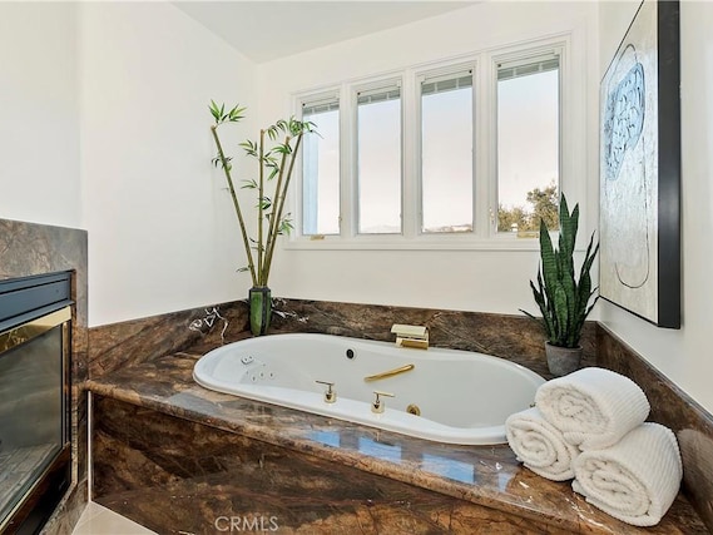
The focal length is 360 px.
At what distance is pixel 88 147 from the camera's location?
1.64 meters

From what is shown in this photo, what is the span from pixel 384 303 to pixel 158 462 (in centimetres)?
145

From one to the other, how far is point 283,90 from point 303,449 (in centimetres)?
249

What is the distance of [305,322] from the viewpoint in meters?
2.58

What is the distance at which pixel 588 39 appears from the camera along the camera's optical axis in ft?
6.21

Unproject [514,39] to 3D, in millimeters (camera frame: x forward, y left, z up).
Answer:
(2029, -882, 1276)

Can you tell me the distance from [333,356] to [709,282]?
1766 millimetres

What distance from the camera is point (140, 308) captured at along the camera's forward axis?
6.24 ft

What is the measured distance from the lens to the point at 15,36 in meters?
1.24

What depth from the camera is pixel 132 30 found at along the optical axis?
1.84m

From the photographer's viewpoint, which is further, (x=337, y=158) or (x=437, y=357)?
(x=337, y=158)

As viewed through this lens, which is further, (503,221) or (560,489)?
(503,221)

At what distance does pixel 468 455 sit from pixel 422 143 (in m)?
1.86

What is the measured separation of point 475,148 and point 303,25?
1.34m

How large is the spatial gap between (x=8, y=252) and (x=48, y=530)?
1.01 m

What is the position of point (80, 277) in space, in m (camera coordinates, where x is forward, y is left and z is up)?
(1.56, 1.22, -0.04)

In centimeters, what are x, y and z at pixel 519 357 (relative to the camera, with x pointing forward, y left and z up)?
(198, -89, -49)

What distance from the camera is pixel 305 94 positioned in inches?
103

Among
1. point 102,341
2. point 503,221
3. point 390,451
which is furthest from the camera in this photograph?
point 503,221

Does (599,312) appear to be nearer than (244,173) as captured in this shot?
Yes

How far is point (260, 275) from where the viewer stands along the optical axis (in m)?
2.48

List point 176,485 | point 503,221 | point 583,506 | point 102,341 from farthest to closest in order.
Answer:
1. point 503,221
2. point 102,341
3. point 176,485
4. point 583,506

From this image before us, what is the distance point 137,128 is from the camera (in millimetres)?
1868
